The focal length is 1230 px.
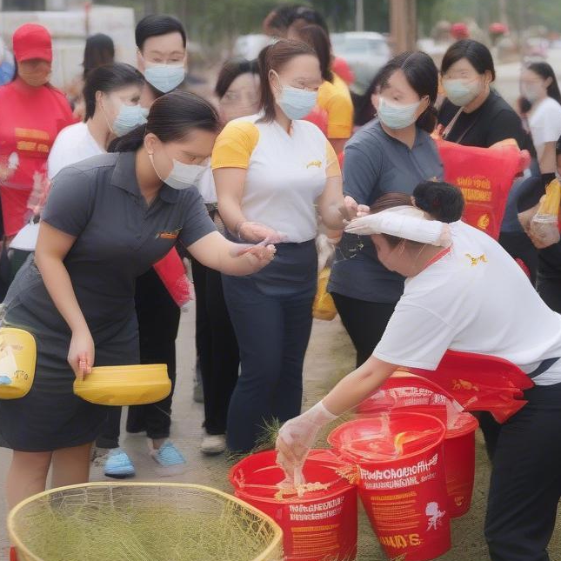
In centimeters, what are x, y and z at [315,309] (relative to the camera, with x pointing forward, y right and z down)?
(505, 14, 12)

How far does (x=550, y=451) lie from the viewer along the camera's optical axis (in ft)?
11.1

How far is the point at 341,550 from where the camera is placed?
3790 mm

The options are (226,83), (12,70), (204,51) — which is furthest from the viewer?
(204,51)

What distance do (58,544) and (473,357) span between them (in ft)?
3.89

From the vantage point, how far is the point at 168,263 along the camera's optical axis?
15.9ft

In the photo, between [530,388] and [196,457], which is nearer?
[530,388]

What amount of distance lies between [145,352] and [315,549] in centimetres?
175

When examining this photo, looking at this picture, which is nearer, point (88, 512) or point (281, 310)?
point (88, 512)

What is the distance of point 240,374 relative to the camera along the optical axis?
481 cm

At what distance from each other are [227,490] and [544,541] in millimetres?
1616

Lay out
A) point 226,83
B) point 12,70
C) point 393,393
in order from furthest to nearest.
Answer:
point 12,70
point 226,83
point 393,393

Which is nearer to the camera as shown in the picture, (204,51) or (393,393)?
(393,393)

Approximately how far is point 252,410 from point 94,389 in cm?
125

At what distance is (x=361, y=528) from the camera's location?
446cm

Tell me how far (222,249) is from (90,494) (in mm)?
944

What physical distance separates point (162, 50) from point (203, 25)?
1970cm

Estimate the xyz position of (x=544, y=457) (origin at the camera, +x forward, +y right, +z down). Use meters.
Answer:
(3.37, 0.73, 0.49)

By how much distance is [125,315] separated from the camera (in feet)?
12.8

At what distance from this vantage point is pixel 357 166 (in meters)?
4.67

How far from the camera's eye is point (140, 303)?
5170 mm

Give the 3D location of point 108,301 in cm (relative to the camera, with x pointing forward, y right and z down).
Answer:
(379, -53, 6)

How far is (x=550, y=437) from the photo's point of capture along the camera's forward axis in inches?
132
